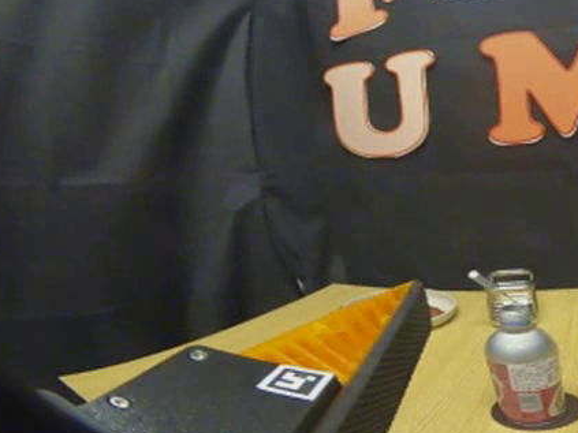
The range from the camera to the spot at 242,383 is 0.087 m.
The spot at 227,409 lies at roughly 0.078 m from the camera.
The depth of the spot at 263,407 is 0.078 m.
